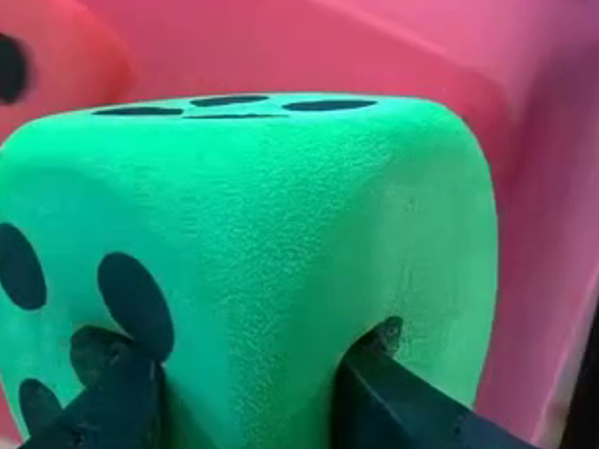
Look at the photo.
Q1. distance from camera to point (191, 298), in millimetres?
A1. It's roughly 86 millimetres from the lens.

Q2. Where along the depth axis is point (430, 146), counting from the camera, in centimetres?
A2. I'd say 10.3 centimetres.

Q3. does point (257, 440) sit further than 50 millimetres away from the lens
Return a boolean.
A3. true

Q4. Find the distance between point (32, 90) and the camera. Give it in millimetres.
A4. Roughly 154 millimetres from the viewpoint.

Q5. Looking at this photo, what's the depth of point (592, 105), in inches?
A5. The depth is 9.3 inches.

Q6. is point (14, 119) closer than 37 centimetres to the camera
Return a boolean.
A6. true

